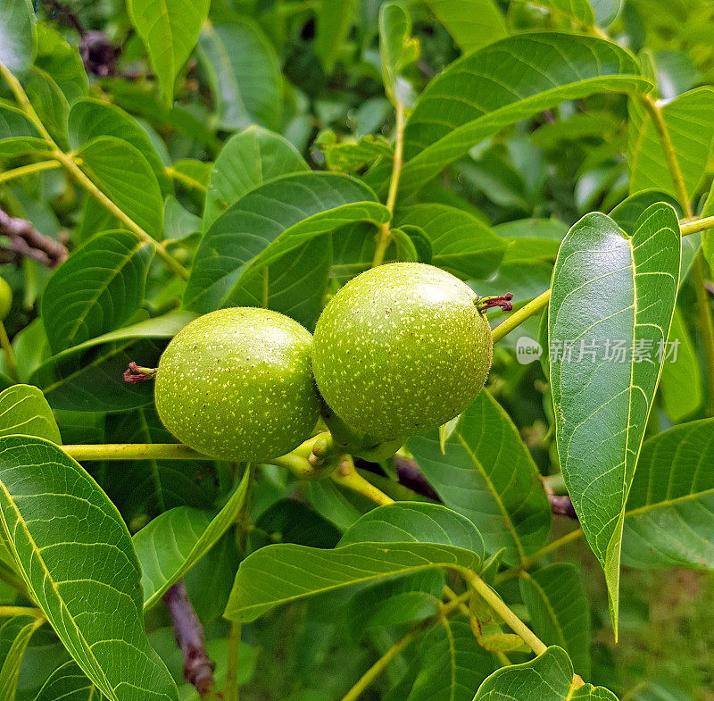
Input: Does the green walnut at (x=402, y=350) appear closer to the camera than the brown branch at (x=190, y=639) in this picture? True or false?
Output: True
Input: Please estimate how far the yellow-green stem at (x=182, y=454) lies from the green walnut at (x=402, y=350). Don't use digits.
Output: Seven centimetres
Input: Find the depth of the yellow-green stem at (x=182, y=454). Don't use digits.
Output: Twenty-six centimetres
Input: Out of pixel (x=126, y=129) and pixel (x=386, y=293), which one is the farther away?
Output: Pixel (x=126, y=129)
